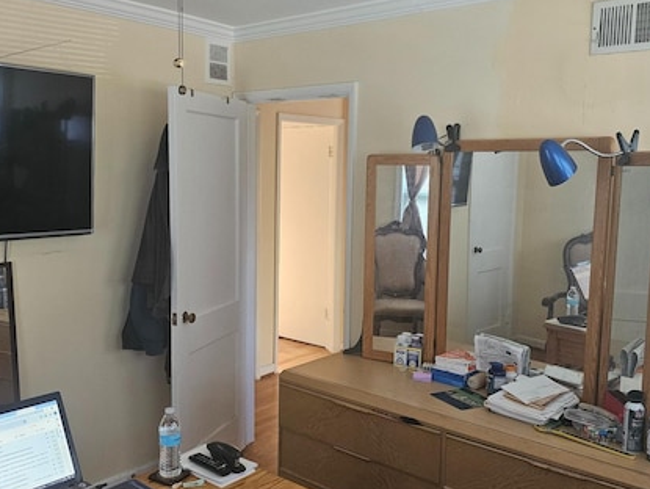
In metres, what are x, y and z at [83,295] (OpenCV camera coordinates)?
(-1.19, 0.25, 3.18)

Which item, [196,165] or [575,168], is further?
[196,165]

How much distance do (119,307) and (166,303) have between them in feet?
0.94

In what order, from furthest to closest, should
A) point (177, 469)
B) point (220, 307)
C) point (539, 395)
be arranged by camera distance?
point (220, 307), point (539, 395), point (177, 469)

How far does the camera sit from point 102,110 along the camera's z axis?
315 centimetres

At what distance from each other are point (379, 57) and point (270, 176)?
79.7 inches

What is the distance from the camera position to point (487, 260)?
2868 mm

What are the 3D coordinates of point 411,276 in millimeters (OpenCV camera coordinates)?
(394, 148, 3041)

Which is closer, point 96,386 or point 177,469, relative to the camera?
point 177,469

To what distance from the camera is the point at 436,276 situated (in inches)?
117

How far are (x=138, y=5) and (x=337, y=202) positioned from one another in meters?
2.75

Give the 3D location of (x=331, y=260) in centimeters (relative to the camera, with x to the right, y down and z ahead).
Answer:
(5, 14, 574)

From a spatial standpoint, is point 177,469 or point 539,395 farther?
point 539,395

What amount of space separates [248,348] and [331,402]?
1.19 metres

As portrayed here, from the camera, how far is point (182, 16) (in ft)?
11.1

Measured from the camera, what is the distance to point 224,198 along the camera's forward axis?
11.5 feet

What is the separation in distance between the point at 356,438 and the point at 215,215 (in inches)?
54.7

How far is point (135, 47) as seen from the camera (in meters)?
3.28

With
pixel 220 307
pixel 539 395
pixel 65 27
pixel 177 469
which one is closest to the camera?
pixel 177 469

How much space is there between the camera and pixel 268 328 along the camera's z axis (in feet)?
17.2

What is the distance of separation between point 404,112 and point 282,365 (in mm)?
2922

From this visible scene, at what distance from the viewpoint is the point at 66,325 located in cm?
312

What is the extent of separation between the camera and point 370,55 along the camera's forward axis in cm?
322
